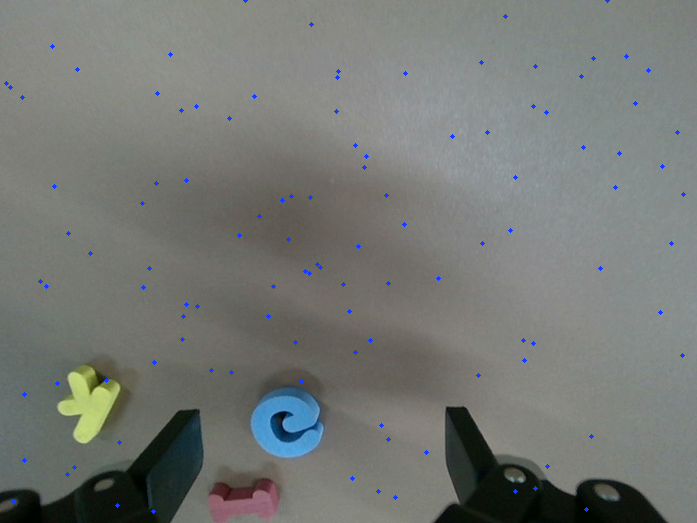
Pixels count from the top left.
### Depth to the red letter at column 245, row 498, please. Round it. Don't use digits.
twenty centimetres

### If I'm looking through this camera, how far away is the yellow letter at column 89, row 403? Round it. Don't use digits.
nineteen centimetres

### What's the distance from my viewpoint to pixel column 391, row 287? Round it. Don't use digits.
eighteen centimetres

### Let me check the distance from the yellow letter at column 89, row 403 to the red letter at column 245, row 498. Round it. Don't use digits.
nine centimetres

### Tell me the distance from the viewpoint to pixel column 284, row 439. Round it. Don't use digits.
nineteen centimetres

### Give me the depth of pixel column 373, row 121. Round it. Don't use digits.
sixteen centimetres

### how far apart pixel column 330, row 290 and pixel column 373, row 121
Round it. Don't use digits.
seven centimetres

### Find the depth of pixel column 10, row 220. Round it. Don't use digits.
eighteen centimetres

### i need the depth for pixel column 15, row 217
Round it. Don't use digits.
eighteen centimetres

